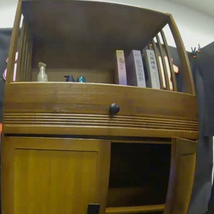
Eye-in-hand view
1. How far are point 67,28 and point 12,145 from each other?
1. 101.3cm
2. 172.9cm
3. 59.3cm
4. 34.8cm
3.
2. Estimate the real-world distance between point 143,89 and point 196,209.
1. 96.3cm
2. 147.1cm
1.
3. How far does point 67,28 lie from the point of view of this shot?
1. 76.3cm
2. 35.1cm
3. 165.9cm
1.
